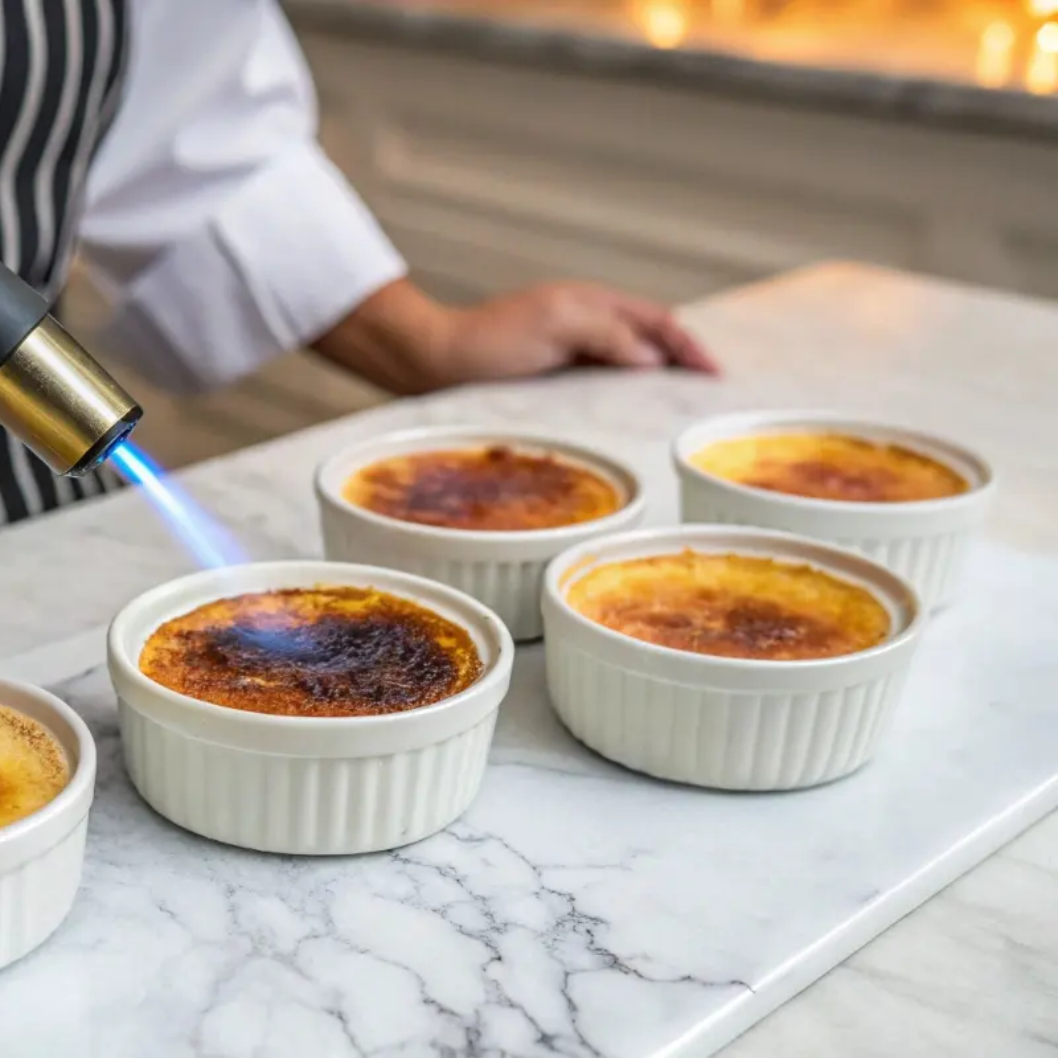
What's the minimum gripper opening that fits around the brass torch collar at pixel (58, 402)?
2.5cm
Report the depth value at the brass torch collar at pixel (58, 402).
56.5cm
